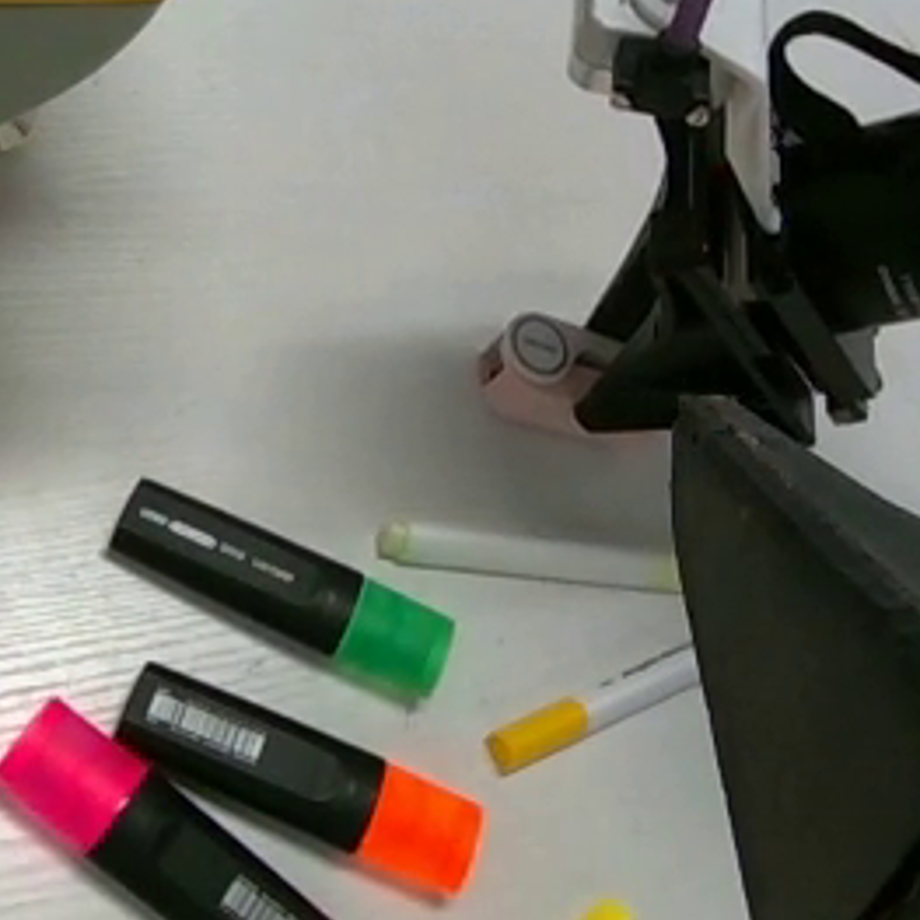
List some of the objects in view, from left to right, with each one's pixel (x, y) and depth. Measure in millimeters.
1. white marker pen: [407, 543]; 430 mm
2. white marker pen: [666, 676]; 441 mm

